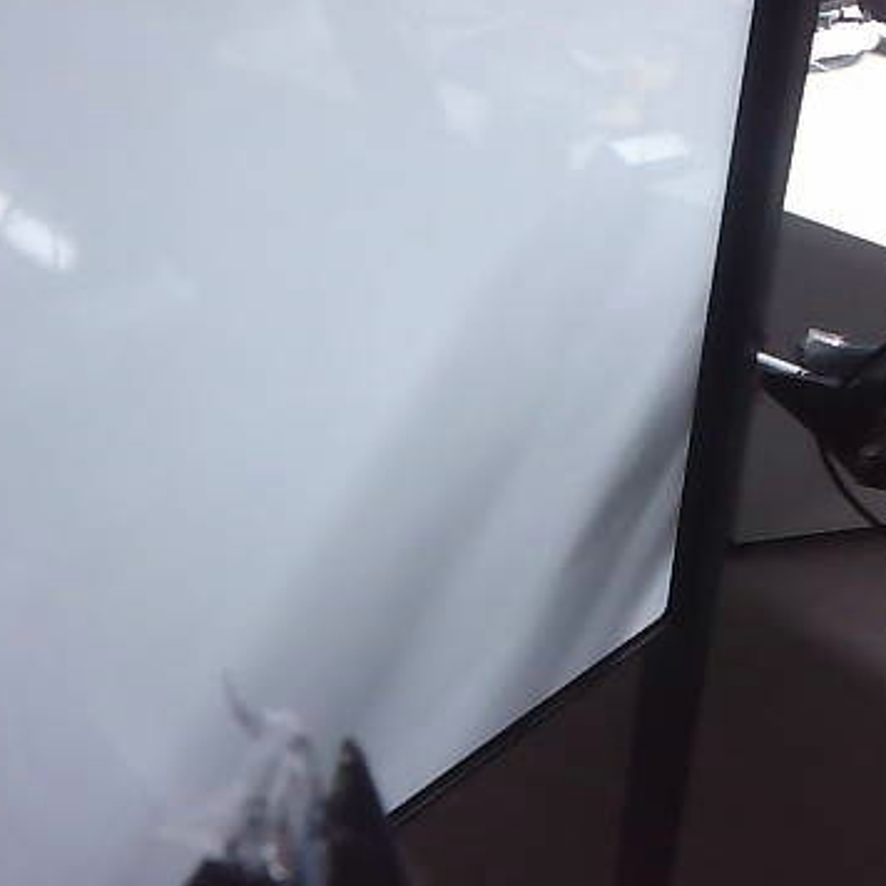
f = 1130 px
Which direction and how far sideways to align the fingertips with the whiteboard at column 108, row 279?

It comes to 97 millimeters to the left.

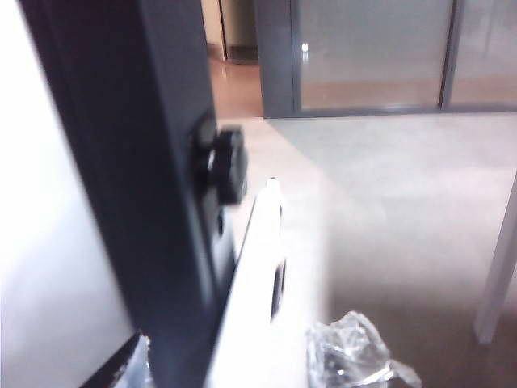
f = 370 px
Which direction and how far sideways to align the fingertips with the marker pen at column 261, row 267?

It comes to 8 millimeters to the right.

